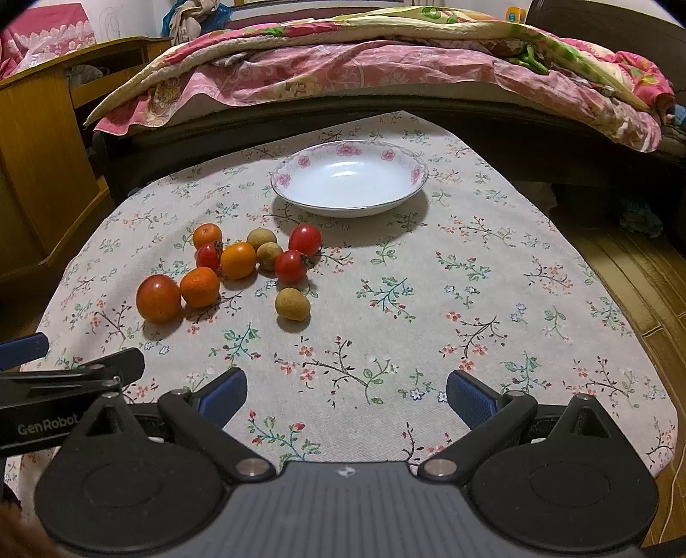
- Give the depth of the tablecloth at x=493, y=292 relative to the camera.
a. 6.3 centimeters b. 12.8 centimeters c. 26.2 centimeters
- c
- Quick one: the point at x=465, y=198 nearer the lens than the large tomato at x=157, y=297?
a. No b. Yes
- a
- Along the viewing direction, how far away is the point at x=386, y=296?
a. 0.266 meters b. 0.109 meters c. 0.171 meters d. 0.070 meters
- a
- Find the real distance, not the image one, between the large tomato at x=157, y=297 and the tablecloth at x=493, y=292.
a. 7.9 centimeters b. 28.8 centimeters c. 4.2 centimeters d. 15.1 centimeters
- b
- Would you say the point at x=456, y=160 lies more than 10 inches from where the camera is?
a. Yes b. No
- a
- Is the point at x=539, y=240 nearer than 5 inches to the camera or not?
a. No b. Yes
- a
